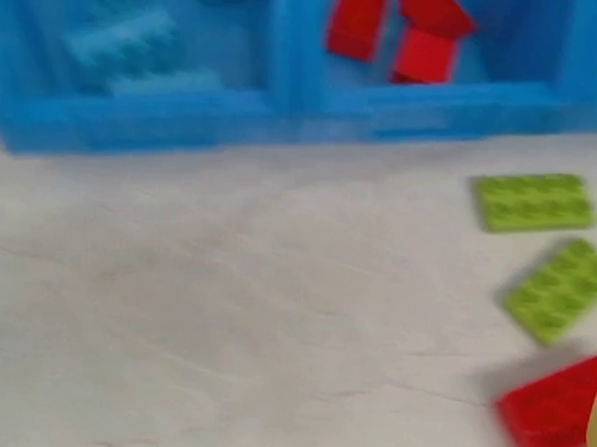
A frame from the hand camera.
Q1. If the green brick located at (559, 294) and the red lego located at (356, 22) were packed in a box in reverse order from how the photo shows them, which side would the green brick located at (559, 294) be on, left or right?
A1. left

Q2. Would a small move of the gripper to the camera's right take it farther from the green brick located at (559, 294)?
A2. no

